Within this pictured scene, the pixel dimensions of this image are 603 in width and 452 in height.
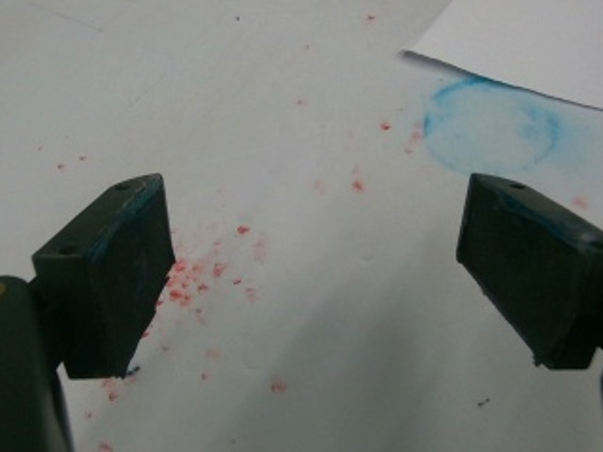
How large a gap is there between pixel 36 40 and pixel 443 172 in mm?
280

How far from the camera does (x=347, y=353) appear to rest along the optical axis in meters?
0.123

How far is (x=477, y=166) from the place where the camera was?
0.473 feet

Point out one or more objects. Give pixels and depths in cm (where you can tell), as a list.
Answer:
- paper (573,48): 15.9 cm
- blue ring stain (488,129)

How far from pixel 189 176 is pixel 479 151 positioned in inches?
4.53

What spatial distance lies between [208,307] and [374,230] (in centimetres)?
6.3

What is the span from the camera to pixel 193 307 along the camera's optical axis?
143mm

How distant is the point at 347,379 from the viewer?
119mm

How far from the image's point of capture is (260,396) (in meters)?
0.123

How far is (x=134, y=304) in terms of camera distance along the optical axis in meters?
0.088

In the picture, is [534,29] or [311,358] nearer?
[311,358]

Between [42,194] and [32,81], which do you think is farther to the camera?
[32,81]

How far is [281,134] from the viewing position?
0.173m

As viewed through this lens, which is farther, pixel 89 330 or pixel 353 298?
pixel 353 298

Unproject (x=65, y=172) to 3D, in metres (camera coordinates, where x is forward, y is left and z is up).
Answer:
(0.194, 0.114, 0.026)

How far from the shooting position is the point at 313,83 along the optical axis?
0.604ft

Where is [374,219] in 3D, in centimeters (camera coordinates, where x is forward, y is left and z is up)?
(14.3, -2.5, 0.2)

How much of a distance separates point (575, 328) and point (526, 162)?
81mm
